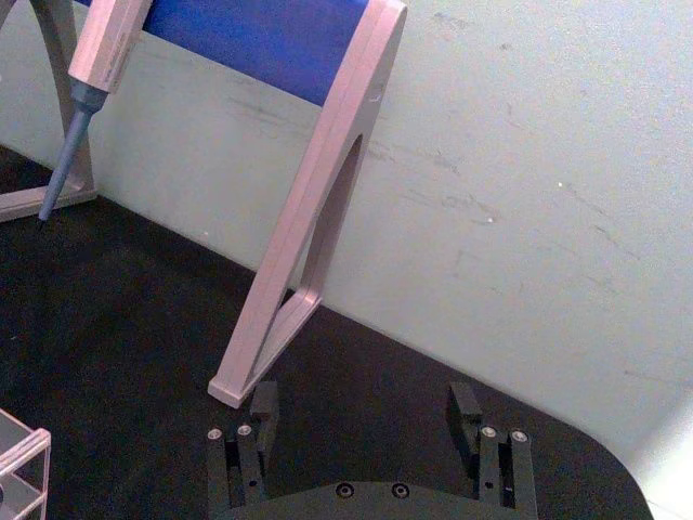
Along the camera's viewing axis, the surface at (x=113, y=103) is 44.3 centimetres out.
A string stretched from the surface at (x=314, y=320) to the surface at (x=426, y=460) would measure 16.3 centimetres.
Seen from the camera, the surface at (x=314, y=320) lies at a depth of 41.7 centimetres.
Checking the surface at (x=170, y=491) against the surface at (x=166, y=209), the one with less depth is the surface at (x=170, y=491).
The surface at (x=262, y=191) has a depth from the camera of 43.0 centimetres.
